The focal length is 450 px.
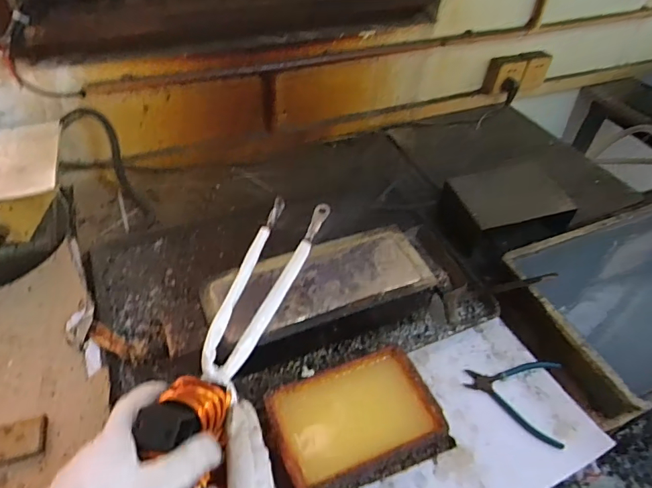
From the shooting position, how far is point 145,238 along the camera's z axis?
855 millimetres

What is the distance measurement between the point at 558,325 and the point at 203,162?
2.600 feet

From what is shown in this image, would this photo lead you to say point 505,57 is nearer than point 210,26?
No

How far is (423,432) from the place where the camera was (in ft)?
1.790

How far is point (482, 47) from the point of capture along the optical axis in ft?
3.763

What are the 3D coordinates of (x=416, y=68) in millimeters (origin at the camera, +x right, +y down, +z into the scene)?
(224, -435, 1114)

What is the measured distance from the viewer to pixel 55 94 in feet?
2.781

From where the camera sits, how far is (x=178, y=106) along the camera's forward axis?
3.149 ft

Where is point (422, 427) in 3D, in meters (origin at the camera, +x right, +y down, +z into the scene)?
(0.117, 0.223, 0.549)

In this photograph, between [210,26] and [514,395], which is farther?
[210,26]

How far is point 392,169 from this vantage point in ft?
3.281

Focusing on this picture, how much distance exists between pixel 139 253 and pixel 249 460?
538mm

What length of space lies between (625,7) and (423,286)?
3.755 ft

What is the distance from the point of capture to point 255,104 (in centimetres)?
100.7

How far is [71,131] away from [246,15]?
0.426 m

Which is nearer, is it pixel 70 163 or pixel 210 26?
pixel 210 26

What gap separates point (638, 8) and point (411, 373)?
131.6 centimetres

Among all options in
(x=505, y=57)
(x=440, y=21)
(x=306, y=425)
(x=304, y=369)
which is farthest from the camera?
(x=505, y=57)

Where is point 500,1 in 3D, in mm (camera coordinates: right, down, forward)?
(408, -566, 1054)

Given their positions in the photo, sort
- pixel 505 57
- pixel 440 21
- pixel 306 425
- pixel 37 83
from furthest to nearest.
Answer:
pixel 505 57
pixel 440 21
pixel 37 83
pixel 306 425

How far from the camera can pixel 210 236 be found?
0.857m

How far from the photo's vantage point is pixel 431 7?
1024mm

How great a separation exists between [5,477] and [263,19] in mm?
851
